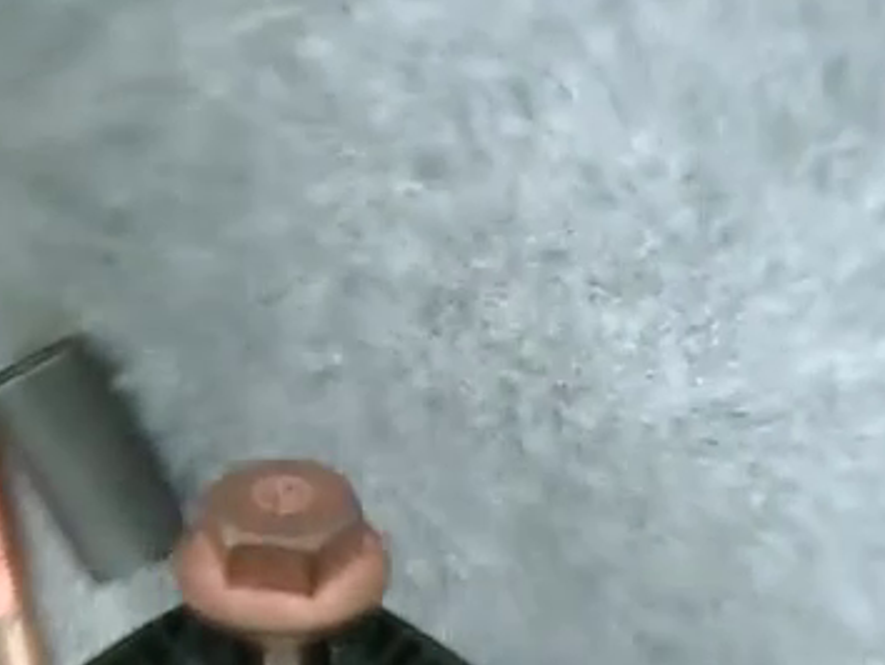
**Which is further off, the black sleeve or the copper bolt?**
black sleeve

**Teleop here, how wide is the black sleeve so I can set the jaws in inches? Number only.**
0.7

**Give an estimate of the overall length of the black sleeve. Measure in inches. Number only.**
1.4

